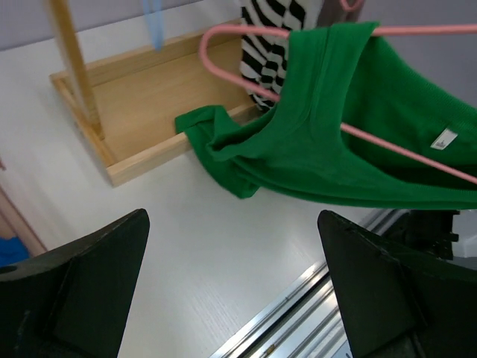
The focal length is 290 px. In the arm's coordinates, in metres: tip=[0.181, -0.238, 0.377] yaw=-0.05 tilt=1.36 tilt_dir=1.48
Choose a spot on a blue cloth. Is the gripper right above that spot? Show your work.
Blue cloth: at (13, 253)
Spot straight below the gripper: (185, 297)
Error right in the image ≈ -0.252 m
Error up in the image ≈ 0.045 m
Image right, in the arm's axes = (cos(yaw), sin(yaw)) = (cos(-0.05), sin(-0.05)) = (0.999, -0.050)
Image up, in the arm's axes = (-sin(yaw), cos(yaw)) = (0.050, 0.999)
Move = error right × image right + error up × image up = -0.252 × (0.999, -0.050) + 0.045 × (0.050, 0.999) = (-0.249, 0.058) m
New position = tip + move = (0.181, -0.238) + (-0.249, 0.058) = (-0.068, -0.180) m
Distance to move = √((-0.249)² + 0.058²) = 0.256 m
Lined up (within 0.02 m)? 0.256 ≥ 0.02, so no
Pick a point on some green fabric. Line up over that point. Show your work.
Green fabric: at (346, 77)
Spot straight below the gripper: (185, 297)
Error right in the image ≈ 0.068 m
Error up in the image ≈ 0.098 m
Image right, in the arm's axes = (cos(yaw), sin(yaw)) = (cos(-0.05), sin(-0.05)) = (0.999, -0.050)
Image up, in the arm's axes = (-sin(yaw), cos(yaw)) = (0.050, 0.999)
Move = error right × image right + error up × image up = 0.068 × (0.999, -0.050) + 0.098 × (0.050, 0.999) = (0.073, 0.095) m
New position = tip + move = (0.181, -0.238) + (0.073, 0.095) = (0.254, -0.143) m
Distance to move = √(0.073² + 0.095²) = 0.120 m
Lined up before moving (within 0.02 m)? 0.120 ≥ 0.02, so no
